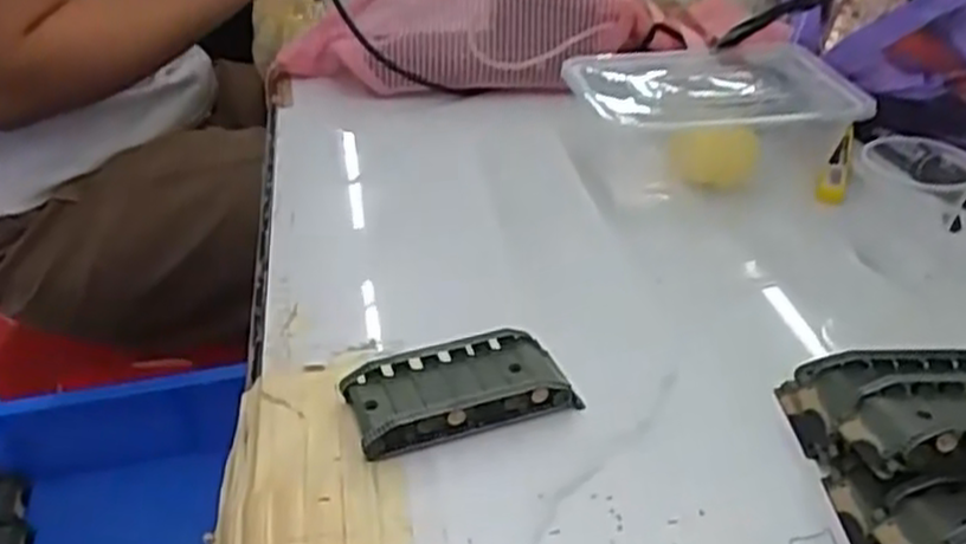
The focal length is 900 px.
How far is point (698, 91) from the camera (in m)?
0.537
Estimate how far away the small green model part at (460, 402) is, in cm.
39.1
